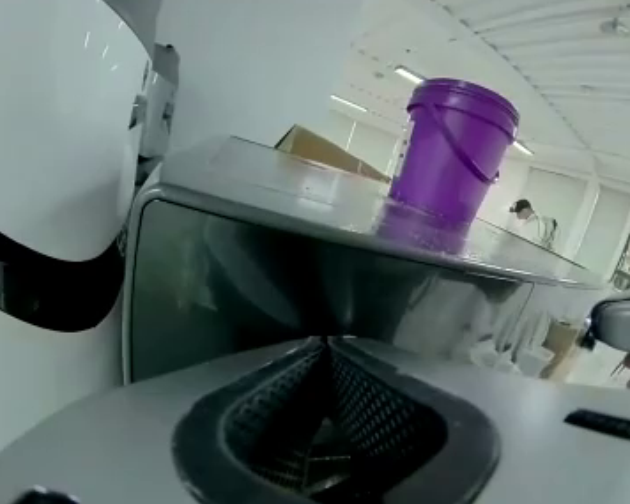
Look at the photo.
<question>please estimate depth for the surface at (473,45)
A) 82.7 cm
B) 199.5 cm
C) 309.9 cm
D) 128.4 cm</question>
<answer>B</answer>
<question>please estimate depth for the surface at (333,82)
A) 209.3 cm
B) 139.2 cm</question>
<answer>B</answer>
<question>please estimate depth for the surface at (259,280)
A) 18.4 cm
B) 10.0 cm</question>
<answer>B</answer>
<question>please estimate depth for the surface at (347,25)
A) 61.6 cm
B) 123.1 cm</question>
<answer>B</answer>
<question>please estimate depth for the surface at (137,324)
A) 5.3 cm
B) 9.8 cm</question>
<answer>B</answer>
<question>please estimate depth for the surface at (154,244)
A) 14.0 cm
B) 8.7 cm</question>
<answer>B</answer>
